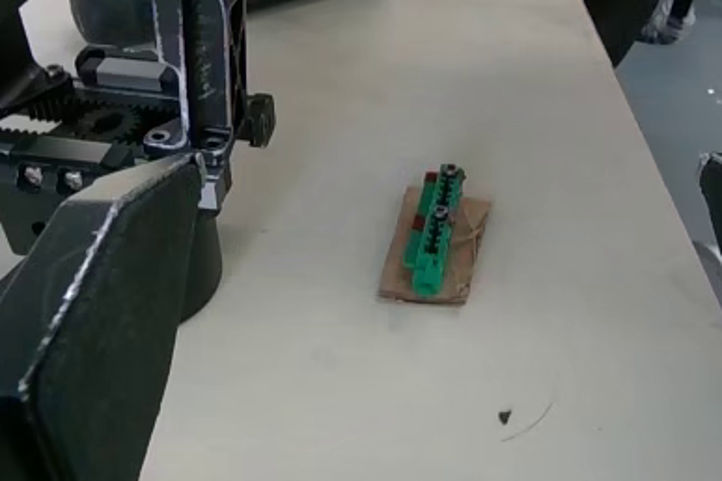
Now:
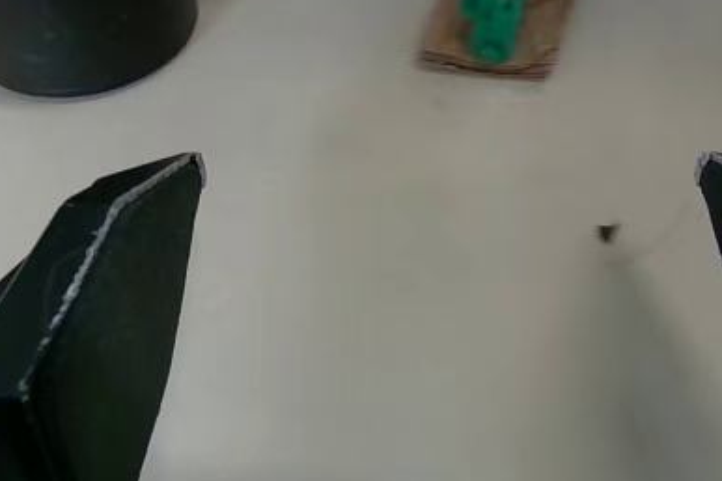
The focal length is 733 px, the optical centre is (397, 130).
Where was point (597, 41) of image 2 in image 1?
[497, 276]
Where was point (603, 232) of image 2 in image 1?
[502, 416]
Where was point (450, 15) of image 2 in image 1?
[398, 262]
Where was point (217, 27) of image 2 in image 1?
[234, 276]
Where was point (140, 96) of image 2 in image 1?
[191, 332]
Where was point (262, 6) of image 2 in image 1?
[268, 257]
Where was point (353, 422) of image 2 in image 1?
out of view
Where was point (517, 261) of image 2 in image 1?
[447, 440]
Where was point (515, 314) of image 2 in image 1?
[446, 476]
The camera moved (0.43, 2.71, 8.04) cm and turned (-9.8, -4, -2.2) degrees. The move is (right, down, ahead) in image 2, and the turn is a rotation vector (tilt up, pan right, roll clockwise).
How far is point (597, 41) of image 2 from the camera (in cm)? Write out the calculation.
In image 1: (497, 276)
Lens distortion: small
Corrected for the turn = (497, 276) rotated by (9.8, 4, 2.2) degrees = (544, 154)
Parallax in y = 154 - 41 = 113 px
Pixels from centre = 154 - 130 = 24 px
Depth = (focal length * move down - pixels from centre * move ahead) / parallax = (733 * 2.71 - 24 * 8.04) / 113 = (1986.43 - 192.96) / 113 = 1793.47 / 113 = 15.9 cm
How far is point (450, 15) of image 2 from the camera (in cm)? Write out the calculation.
In image 1: (398, 262)
Lens distortion: small
Corrected for the turn = (398, 262) rotated by (9.8, 4, 2.2) degrees = (446, 136)
Parallax in y = 136 - 15 = 121 px
Pixels from centre = 136 - 130 = 6 px
Depth = (focal length * move down - pixels from centre * move ahead) / parallax = (733 * 2.71 - 6 * 8.04) / 121 = (1986.43 - 48.24) / 121 = 1938.19 / 121 = 16.0 cm
